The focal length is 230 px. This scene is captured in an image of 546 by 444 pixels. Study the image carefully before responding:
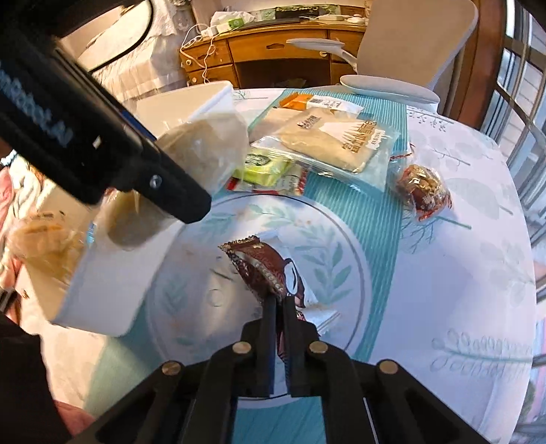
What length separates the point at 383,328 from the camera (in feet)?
0.48

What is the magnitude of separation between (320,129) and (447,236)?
6.75 inches

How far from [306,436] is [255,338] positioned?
0.11 m

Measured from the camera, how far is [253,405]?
127mm

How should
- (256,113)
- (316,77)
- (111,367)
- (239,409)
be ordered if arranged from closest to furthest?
(239,409) → (111,367) → (256,113) → (316,77)

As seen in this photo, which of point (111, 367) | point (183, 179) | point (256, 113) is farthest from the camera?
point (256, 113)

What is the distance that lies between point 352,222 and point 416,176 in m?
0.08

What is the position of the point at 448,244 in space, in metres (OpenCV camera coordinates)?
(0.169, 0.017, 0.172)

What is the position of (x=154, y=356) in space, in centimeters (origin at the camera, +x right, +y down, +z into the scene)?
(-10.8, 11.7, 15.7)

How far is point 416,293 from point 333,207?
0.368 ft

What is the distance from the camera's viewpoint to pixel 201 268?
0.20 metres

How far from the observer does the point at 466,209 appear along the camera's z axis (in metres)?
0.19

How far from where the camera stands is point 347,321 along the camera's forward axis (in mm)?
154

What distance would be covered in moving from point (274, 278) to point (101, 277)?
0.441 ft

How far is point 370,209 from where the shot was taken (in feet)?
0.68

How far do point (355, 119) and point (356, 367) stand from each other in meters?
0.27

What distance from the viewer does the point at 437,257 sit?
0.549ft

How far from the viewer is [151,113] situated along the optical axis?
0.33m

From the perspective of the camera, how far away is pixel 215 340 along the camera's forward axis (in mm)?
160

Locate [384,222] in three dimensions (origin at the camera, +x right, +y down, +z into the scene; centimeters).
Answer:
(10.5, -0.1, 19.7)

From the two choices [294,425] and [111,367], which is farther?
[111,367]

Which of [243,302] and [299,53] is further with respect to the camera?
[299,53]
